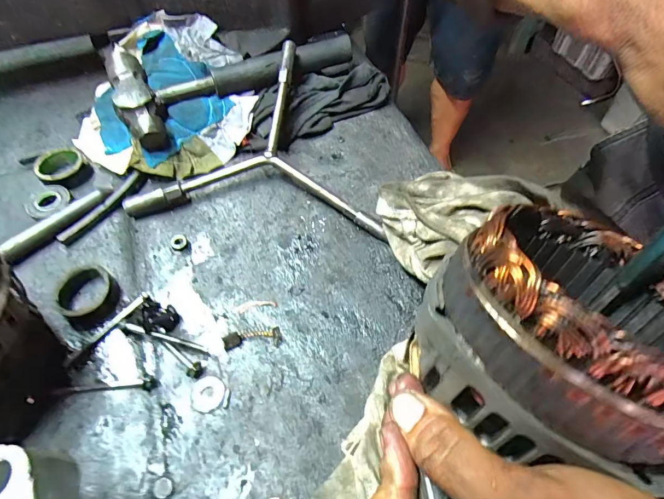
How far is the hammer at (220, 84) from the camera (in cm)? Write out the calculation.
Edge pixels: (107, 68), (353, 54)
Actual span across the line of sight ≈ 25.5 cm
Span in pixels = sqrt((353 - 107)^2 + (68 - 54)^2) = 246 px
Focal length ≈ 370 px
Depth = focal length * actual span / span in pixels = 370 * 25.5 / 246 = 38.4 cm
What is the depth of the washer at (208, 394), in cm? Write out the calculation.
Edge pixels: (208, 375), (208, 413)
Actual span across the line of sight ≈ 2.4 cm
Span in pixels = 413 - 375 = 38 px
Depth = focal length * actual span / span in pixels = 370 * 2.4 / 38 = 23.4 cm
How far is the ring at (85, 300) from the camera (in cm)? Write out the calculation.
Edge pixels: (63, 316), (112, 275)
Actual span across the line of sight ≈ 4.6 cm
Span in pixels = sqrt((112 - 63)^2 + (316 - 275)^2) = 64 px
Depth = focal length * actual span / span in pixels = 370 * 4.6 / 64 = 26.6 cm
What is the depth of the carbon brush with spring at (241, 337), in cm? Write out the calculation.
Edge pixels: (222, 342), (281, 335)
Actual span across the line of sight ≈ 4.1 cm
Span in pixels = sqrt((281 - 222)^2 + (342 - 335)^2) = 59 px
Depth = focal length * actual span / span in pixels = 370 * 4.1 / 59 = 25.7 cm
